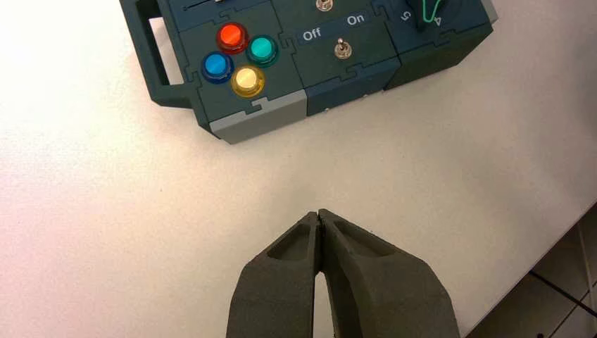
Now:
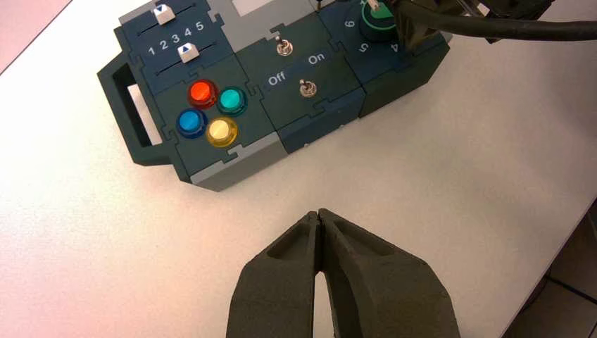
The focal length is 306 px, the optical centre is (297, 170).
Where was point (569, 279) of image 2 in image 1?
[550, 274]
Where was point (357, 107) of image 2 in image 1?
[387, 78]
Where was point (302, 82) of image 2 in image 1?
[340, 41]
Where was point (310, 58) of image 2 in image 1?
[350, 18]
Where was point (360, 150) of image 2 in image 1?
[379, 123]
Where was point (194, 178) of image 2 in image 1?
[213, 125]
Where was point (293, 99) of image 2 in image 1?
[326, 58]
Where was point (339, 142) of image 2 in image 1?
[359, 112]
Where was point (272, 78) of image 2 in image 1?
[307, 33]
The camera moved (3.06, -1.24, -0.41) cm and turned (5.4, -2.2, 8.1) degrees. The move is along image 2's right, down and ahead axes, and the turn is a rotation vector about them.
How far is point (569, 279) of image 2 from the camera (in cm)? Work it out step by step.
In image 1: (550, 274)
Lens distortion: small
Without the rotation = (550, 274) rotated by (-5.4, 2.2, -8.1) degrees = (595, 271)
Disparity in x = 595 - 569 = 26 px
Pixels from centre = 595 - 297 = 298 px
Depth = (focal length * move right - pixels from centre * move ahead) / disparity = (306 * 3.06 - 298 * (-0.41)) / 26 = (936.36 - (-122.18)) / 26 = 1058.54 / 26 = 40.7 cm
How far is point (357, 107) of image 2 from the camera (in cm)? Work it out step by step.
In image 1: (387, 78)
Lens distortion: small
Without the rotation = (387, 78) rotated by (-5.4, 2.2, -8.1) degrees = (386, 95)
Disparity in x = 386 - 357 = 29 px
Pixels from centre = 386 - 297 = 89 px
Depth = (focal length * move right - pixels from centre * move ahead) / disparity = (306 * 3.06 - 89 * (-0.41)) / 29 = (936.36 - (-36.49)) / 29 = 972.85 / 29 = 33.5 cm
